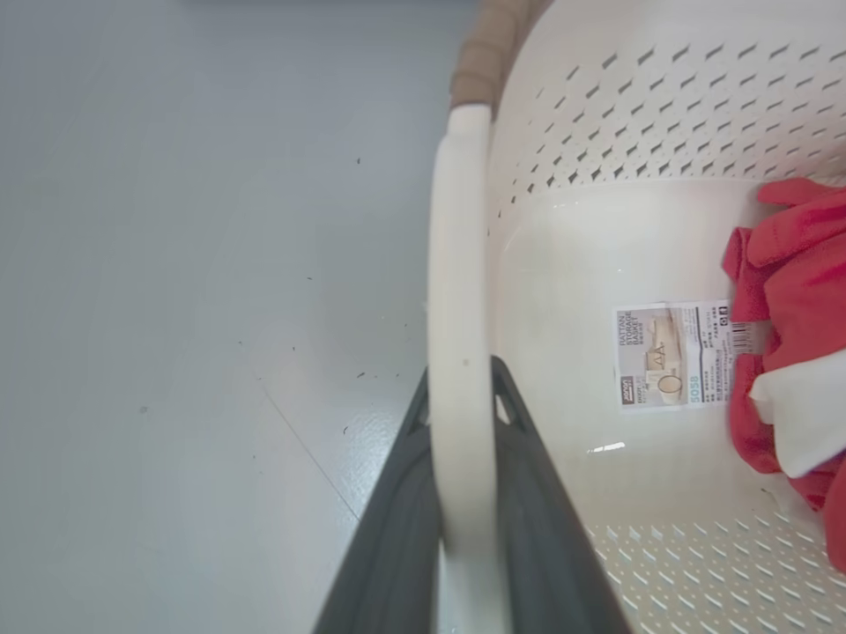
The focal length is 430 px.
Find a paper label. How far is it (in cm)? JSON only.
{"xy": [681, 342], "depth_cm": 23.1}
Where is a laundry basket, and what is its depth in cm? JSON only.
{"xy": [670, 102], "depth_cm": 15.9}
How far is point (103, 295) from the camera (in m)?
0.218
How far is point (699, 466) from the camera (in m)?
0.231
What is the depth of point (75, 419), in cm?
21.6
